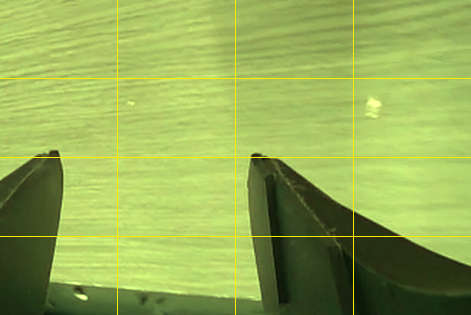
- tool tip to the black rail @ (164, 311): 19.0 centimeters
